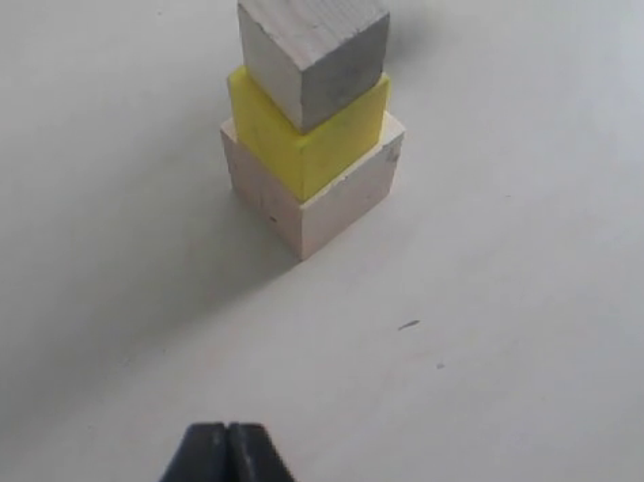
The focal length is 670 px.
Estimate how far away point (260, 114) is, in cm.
34.6
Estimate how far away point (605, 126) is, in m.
0.465
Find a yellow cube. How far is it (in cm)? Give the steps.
Location: (305, 162)
Edges: (236, 131), (377, 139)
Span in pixels = √((377 − 236)² + (139 − 131)²) = 141 px
Physical span ≈ 8.0 cm
Depth = focal length × physical span ÷ span in pixels = 670 × 8.0 ÷ 141 = 38.0 cm
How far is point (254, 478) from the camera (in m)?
0.094
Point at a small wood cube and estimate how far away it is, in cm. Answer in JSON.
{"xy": [307, 224], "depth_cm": 41.1}
